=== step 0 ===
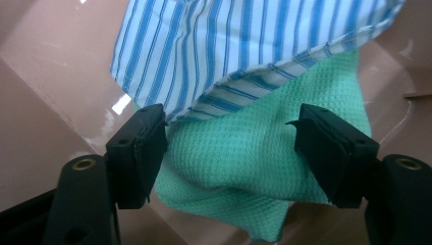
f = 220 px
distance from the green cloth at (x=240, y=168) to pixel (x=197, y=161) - 0.019 m
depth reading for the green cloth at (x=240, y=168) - 0.101 m
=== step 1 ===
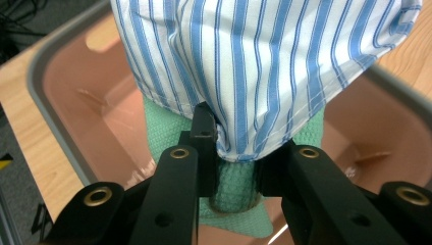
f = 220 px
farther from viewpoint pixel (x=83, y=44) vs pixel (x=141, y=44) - pixel (x=83, y=44)
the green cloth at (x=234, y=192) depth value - 0.091 m
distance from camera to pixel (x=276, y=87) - 0.085 m
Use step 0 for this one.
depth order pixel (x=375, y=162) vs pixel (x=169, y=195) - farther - pixel (x=169, y=195)
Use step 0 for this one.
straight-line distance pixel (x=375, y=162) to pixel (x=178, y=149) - 0.069 m
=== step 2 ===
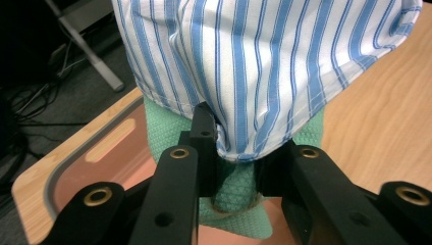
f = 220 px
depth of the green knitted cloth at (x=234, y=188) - 0.091 m
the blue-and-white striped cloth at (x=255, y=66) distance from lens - 0.083 m
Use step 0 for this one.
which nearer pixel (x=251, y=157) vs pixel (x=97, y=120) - pixel (x=251, y=157)
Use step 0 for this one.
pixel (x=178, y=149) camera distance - 0.091 m
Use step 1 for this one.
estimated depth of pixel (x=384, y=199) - 0.061 m
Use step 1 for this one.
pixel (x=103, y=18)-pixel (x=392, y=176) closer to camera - pixel (x=392, y=176)
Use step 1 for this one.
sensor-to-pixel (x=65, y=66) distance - 0.203 m
